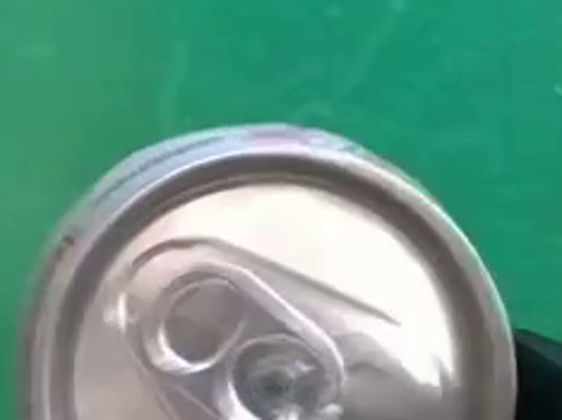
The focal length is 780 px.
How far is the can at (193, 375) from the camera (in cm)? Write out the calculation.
Real size ≈ 6.2 cm
Opposite edges: (22, 375), (512, 375)
Size in the image = 512 − 22 = 490 px
Depth = focal length × real size ÷ size in the image = 780 × 6.2 ÷ 490 = 9.9 cm
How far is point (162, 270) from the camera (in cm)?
9.7
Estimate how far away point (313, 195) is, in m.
0.098
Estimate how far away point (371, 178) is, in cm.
9.7
